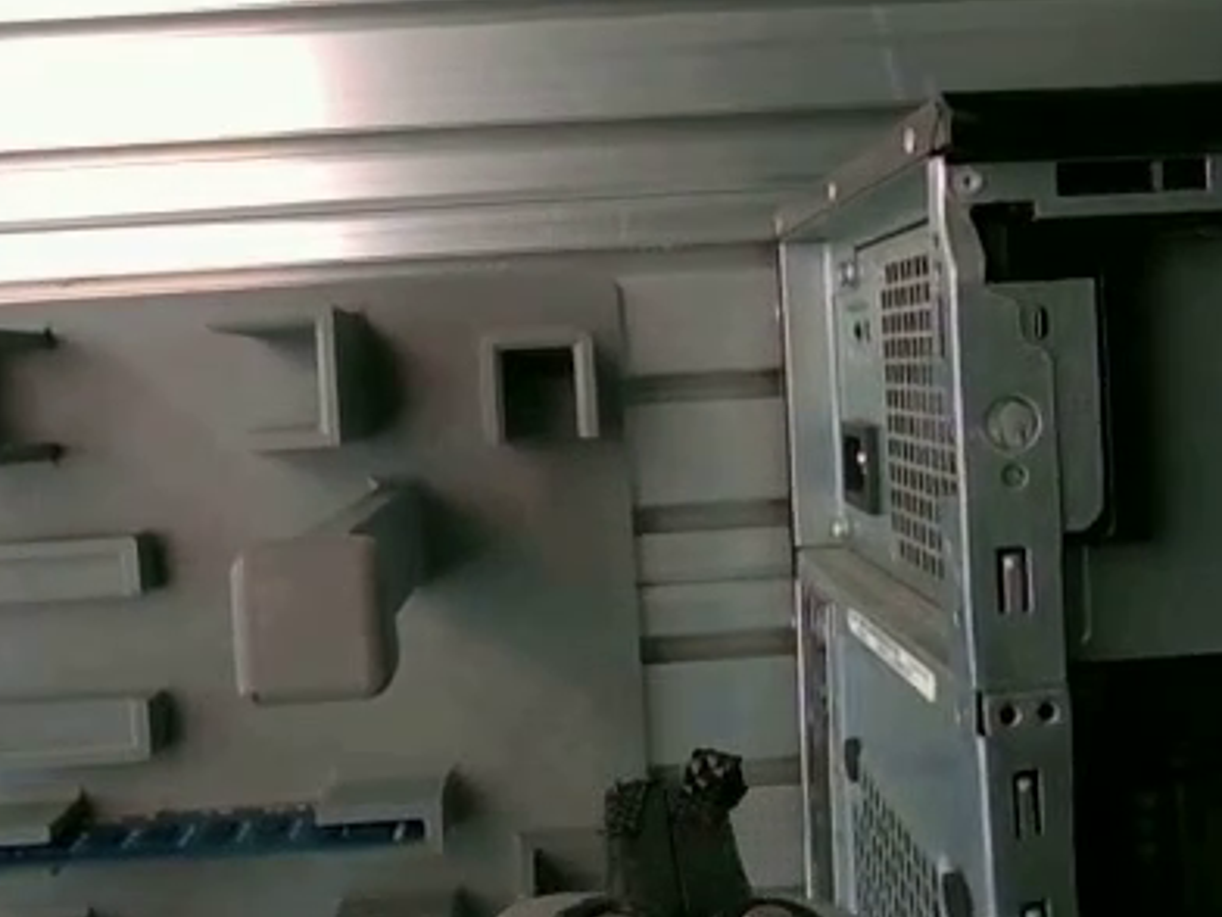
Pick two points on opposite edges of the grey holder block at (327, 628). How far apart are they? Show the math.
True size: about 3.3 cm
Opposite edges: (327, 522), (327, 700)
Size in the image = 700 - 522 = 178 px
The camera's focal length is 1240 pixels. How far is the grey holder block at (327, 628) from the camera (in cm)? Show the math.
Distance = focal length * true size / size in the image = 1240 * 3.3 / 178 = 23.0 cm
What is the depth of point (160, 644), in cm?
36.7
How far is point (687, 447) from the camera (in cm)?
37.9
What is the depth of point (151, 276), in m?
0.38
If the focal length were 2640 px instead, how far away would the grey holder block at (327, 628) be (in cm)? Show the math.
Distance = focal length * true size / size in the image = 2640 * 3.3 / 178 = 48.9 cm
